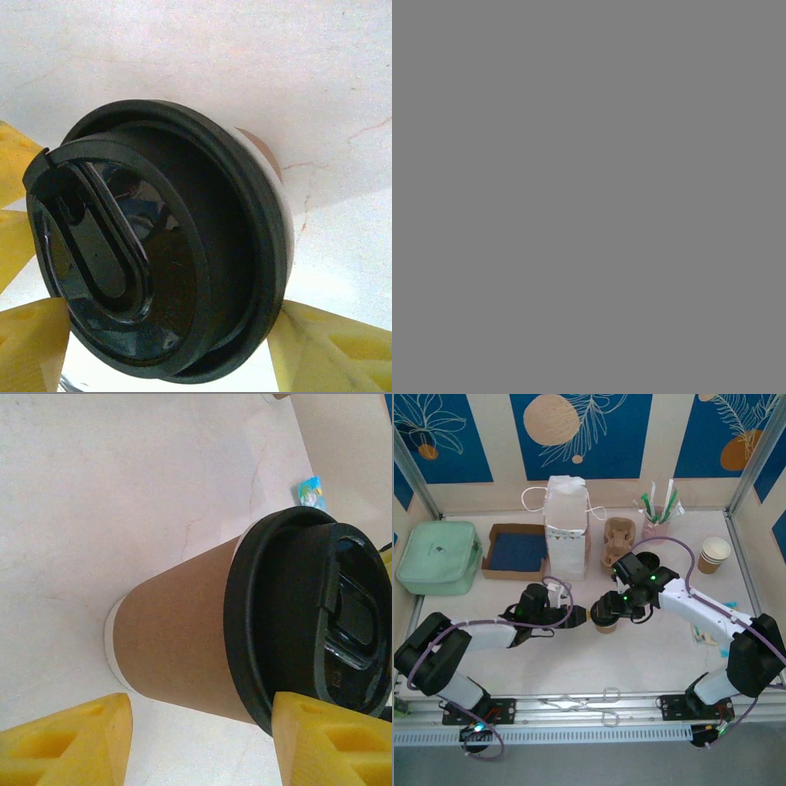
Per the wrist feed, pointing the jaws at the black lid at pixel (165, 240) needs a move up.
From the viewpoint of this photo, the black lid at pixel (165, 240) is 3.3 inches away.
